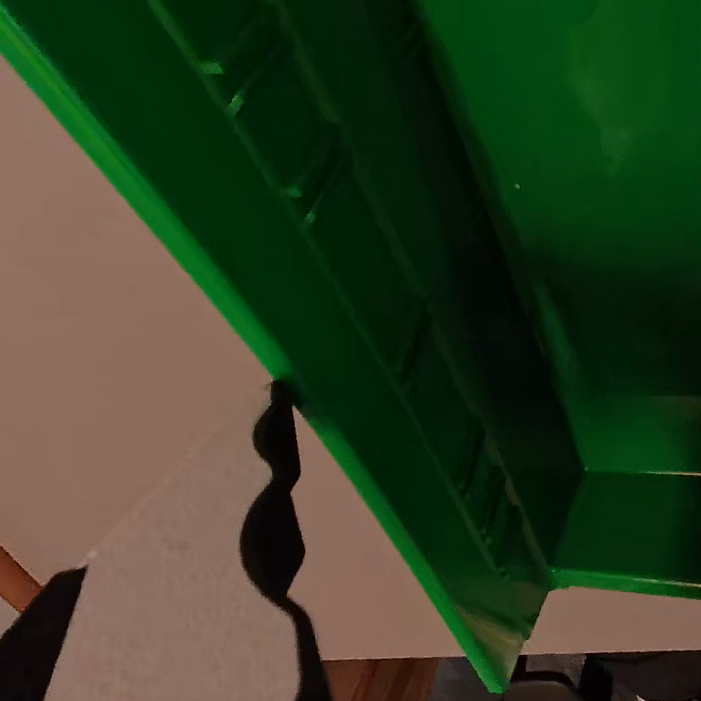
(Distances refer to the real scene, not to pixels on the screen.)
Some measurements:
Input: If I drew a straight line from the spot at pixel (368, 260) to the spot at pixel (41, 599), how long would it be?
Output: Approx. 101 mm.
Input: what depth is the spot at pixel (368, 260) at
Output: Approx. 170 mm.
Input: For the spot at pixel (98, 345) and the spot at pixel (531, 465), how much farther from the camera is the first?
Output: Approx. 279 mm.
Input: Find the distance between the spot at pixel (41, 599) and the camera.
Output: Approx. 91 mm.
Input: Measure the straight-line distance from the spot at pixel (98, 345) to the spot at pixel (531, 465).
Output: Approx. 351 mm.
